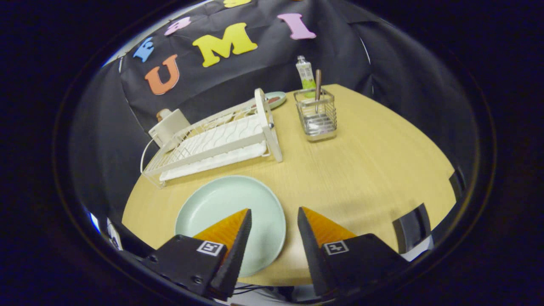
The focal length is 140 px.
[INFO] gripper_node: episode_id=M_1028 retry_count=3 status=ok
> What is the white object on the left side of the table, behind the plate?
A dish rack
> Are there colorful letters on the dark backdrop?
Yes, there are
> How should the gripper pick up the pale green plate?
Gently, by its rim
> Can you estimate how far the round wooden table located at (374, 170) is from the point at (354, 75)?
Roughly 800 mm
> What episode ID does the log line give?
The episode ID is M_1028.
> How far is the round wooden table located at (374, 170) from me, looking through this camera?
Roughly 180 mm
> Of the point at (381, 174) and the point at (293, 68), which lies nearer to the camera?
The point at (381, 174)
